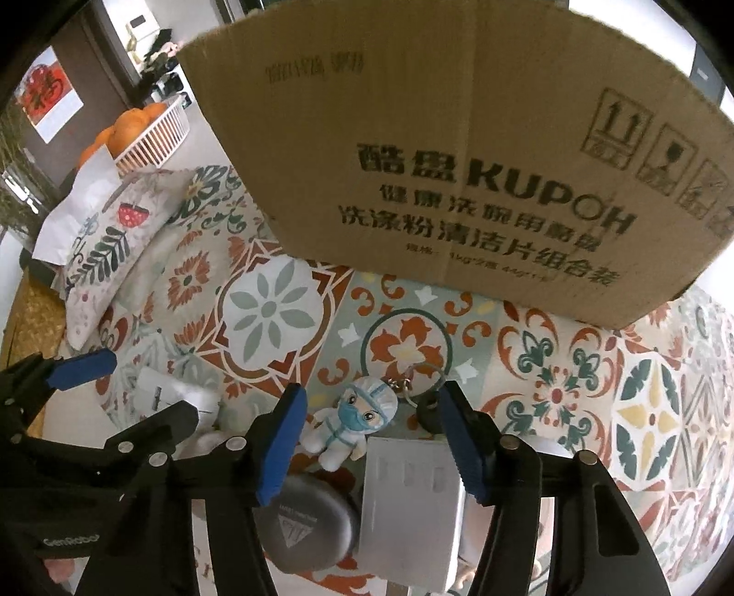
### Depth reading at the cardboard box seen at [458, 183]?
0.086m

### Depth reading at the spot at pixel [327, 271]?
0.180m

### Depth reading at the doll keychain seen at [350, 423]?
0.119m

